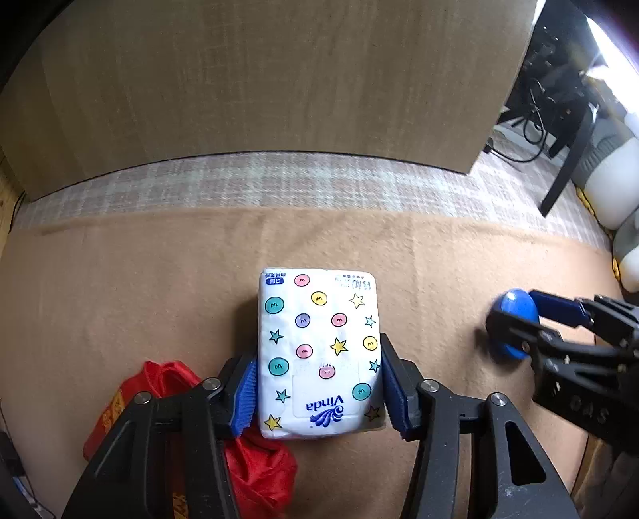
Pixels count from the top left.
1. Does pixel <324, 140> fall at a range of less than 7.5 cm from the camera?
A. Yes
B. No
B.
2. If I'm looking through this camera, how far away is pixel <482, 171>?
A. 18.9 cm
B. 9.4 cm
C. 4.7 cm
A.
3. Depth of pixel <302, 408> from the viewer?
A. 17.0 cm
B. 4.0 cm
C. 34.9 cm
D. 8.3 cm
D.
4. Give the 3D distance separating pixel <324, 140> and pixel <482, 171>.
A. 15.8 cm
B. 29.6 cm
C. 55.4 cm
A.
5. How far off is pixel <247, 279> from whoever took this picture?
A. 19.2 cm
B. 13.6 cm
B.
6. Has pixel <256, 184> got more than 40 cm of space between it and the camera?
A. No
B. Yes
A.
